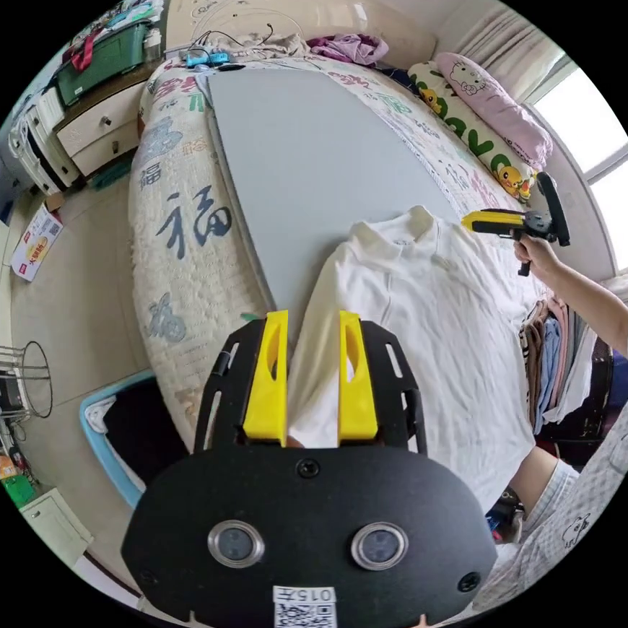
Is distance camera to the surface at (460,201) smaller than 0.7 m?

Yes

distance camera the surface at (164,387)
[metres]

It's roughly 0.215 m from the lens.

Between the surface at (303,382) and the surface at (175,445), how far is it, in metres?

roughly 0.359 m

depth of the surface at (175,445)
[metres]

The surface at (175,445) sits about 0.314 m away.

